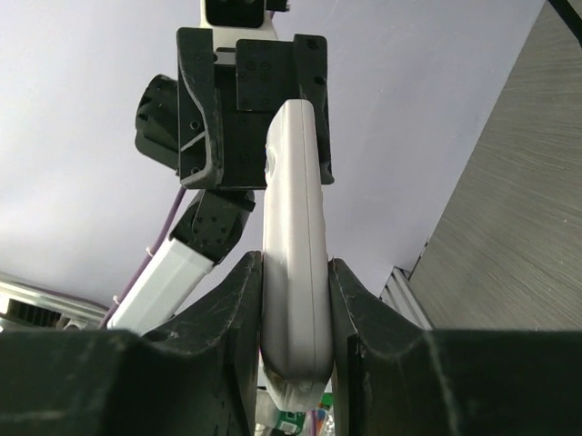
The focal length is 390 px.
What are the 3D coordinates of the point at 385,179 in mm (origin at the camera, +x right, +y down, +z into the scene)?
(180, -74, 744)

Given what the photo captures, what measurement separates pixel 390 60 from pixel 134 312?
56.4 centimetres

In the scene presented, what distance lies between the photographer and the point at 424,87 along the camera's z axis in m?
0.69

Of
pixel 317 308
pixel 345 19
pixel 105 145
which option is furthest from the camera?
pixel 105 145

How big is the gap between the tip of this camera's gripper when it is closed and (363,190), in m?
0.62

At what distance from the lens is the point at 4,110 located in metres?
0.69

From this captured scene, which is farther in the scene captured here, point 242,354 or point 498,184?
point 498,184

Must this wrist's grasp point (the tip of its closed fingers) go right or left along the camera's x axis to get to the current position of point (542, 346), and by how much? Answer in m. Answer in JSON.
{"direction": "right", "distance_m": 0.019}

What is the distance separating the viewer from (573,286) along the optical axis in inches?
14.13

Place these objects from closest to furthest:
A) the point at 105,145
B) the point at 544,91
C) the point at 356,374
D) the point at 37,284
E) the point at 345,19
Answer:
1. the point at 356,374
2. the point at 544,91
3. the point at 345,19
4. the point at 105,145
5. the point at 37,284

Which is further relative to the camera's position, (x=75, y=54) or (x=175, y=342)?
(x=75, y=54)

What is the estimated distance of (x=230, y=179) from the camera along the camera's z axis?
254mm

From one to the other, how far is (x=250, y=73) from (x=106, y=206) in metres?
0.58

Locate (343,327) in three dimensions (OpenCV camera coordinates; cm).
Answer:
(1.2, 2.5, 9.0)

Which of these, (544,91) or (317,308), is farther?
(544,91)

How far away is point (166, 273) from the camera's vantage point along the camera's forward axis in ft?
1.32

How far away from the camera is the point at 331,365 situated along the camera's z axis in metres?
0.11

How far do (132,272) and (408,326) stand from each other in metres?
0.79

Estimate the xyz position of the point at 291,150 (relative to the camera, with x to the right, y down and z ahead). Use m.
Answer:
(0.000, -0.028, 0.162)

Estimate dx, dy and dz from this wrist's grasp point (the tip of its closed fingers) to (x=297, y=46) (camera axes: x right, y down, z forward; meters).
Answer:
(0.002, -0.128, 0.104)

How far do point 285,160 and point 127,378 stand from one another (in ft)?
0.42

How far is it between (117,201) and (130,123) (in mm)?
147

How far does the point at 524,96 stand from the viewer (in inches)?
21.35

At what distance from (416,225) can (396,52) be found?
1.070 feet

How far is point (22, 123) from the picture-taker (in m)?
0.69

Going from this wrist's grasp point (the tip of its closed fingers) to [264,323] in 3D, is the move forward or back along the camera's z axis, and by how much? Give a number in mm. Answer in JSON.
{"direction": "back", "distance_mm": 30}

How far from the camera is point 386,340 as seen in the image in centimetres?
7.1
